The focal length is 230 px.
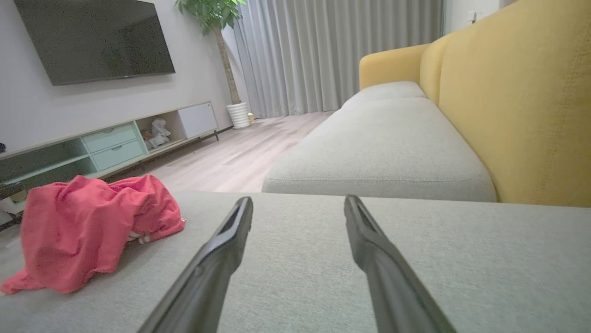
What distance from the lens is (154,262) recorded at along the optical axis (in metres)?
0.299

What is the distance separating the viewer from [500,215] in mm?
279

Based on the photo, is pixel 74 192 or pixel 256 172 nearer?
pixel 74 192

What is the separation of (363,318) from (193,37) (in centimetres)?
367.9

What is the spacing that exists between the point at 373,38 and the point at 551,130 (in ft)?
11.009

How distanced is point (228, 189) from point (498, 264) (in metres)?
1.393

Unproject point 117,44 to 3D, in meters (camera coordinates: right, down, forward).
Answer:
(-1.651, -1.309, 2.031)

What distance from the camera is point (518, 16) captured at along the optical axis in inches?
17.00

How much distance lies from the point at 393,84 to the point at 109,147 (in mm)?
2526

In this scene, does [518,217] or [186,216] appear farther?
[186,216]

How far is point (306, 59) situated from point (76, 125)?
2.924 m

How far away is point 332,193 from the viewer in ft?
1.801

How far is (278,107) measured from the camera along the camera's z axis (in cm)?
396.3

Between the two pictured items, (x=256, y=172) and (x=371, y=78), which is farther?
(x=371, y=78)

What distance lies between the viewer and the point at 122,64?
2.088 m

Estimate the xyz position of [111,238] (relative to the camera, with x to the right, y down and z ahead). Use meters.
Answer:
(-0.241, 0.069, 0.290)

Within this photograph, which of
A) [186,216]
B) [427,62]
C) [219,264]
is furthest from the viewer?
[427,62]

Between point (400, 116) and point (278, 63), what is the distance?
3.288m

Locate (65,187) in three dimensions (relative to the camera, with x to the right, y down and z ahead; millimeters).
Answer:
(-336, 3, 318)

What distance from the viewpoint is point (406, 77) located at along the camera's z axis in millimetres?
2311

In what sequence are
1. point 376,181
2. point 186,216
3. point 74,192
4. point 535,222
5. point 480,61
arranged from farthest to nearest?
point 480,61, point 376,181, point 186,216, point 74,192, point 535,222

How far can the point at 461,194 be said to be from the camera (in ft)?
1.485

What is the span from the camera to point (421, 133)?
654 mm
